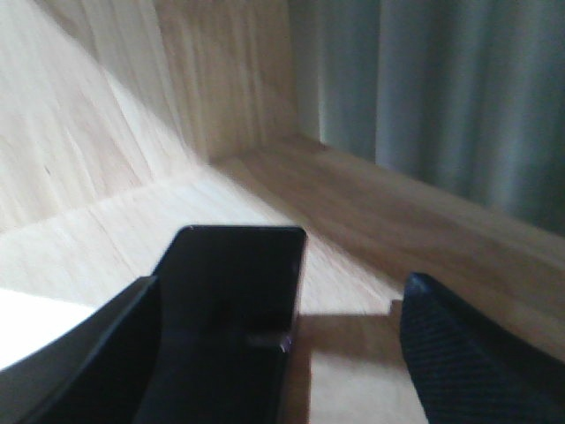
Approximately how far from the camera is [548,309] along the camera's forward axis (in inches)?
7.59

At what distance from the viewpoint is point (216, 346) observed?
18.2cm

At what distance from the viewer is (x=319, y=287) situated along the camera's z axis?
0.717 feet

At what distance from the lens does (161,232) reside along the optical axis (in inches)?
10.87

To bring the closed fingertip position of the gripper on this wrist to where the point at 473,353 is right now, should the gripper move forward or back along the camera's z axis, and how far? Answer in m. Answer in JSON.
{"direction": "back", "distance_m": 0.036}

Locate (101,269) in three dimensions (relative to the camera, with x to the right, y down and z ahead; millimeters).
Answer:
(-102, 41, 247)

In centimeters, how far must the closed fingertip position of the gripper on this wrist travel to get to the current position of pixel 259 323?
7.6

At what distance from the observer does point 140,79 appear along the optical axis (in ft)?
0.989

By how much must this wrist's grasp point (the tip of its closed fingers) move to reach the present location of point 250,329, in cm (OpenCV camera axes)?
(-1.4, 2.7, 6.9)

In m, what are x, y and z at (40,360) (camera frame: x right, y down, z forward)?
(-0.041, 0.028, 0.074)

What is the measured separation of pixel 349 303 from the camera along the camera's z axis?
0.679 feet

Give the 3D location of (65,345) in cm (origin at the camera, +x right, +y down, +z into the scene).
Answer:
(-3.9, 2.7, 8.0)

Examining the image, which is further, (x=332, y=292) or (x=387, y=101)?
(x=387, y=101)

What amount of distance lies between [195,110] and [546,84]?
23.8 cm

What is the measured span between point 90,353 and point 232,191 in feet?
0.790

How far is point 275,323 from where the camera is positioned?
0.190 metres

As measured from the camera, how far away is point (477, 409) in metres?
0.082

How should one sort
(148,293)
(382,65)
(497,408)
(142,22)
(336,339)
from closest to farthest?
(497,408) → (148,293) → (336,339) → (142,22) → (382,65)

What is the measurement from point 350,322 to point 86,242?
0.172m

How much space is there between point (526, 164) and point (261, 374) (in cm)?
23.6

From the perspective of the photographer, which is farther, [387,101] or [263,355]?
[387,101]

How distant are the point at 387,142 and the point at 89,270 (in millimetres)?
273

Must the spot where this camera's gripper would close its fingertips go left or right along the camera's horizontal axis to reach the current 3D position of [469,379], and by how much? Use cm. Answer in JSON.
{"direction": "right", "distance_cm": 3.6}

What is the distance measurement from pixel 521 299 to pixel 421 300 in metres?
0.121

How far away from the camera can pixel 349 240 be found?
0.251 m

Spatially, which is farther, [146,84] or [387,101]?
[387,101]

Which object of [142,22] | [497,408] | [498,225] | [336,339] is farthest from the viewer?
[142,22]
